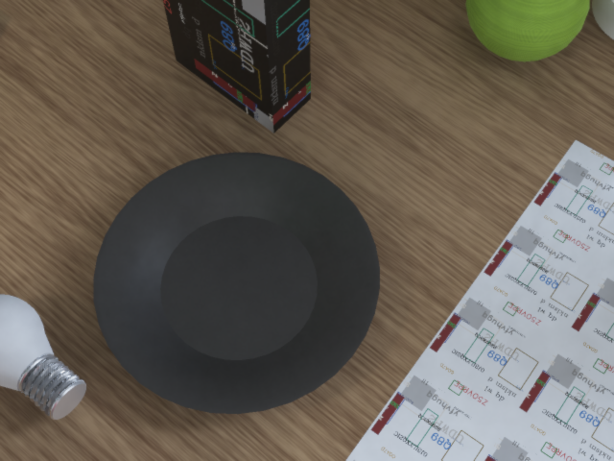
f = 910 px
depth of the plate located at x=236, y=282
Measure in centimetres.
Close to 53.9 cm.
Nearer to camera: the bulb located at x=35, y=361, or point x=600, y=165?
The nearer one is the bulb located at x=35, y=361.
Which is closer: point x=212, y=386, point x=416, y=60?
Point x=212, y=386 sits closer.
Could you check which is nearer to the camera, point x=177, y=80 or point x=280, y=39?
I'd say point x=280, y=39.
